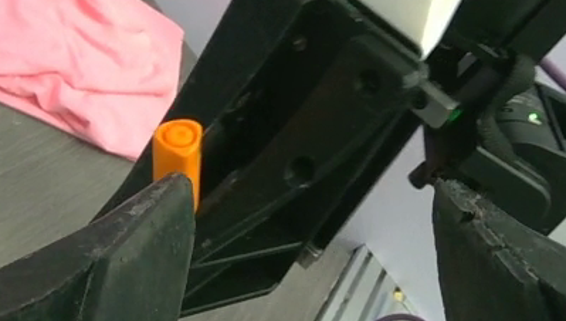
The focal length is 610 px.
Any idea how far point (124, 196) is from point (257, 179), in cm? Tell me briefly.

distance from point (124, 196) to point (257, 179) is roughly 4.2 cm

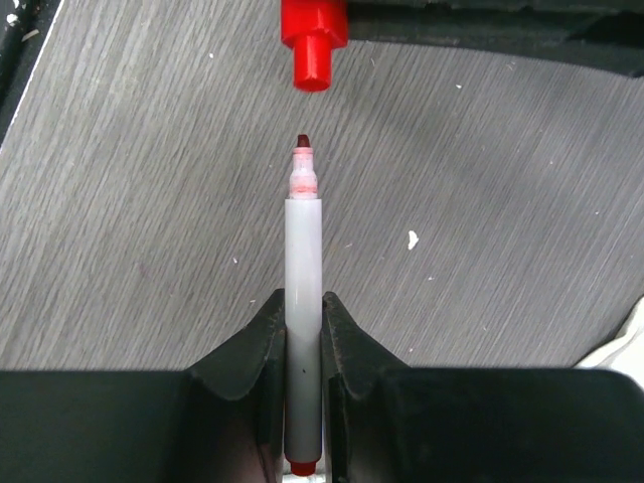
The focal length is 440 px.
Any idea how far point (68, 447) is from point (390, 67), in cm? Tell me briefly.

distance from point (68, 447) to point (390, 67) is roughly 21.3 cm

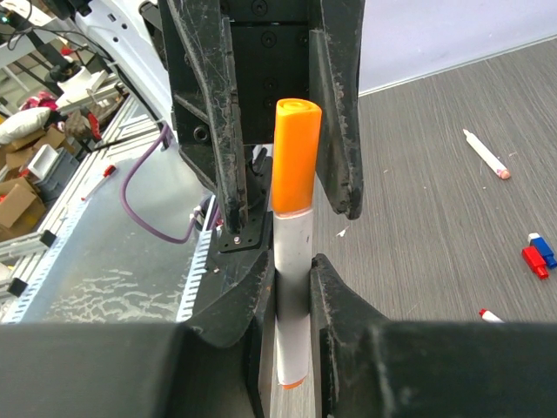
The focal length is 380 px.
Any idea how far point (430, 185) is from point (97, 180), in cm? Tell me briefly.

distance from point (430, 185) to point (97, 180) is roughly 74.9 cm

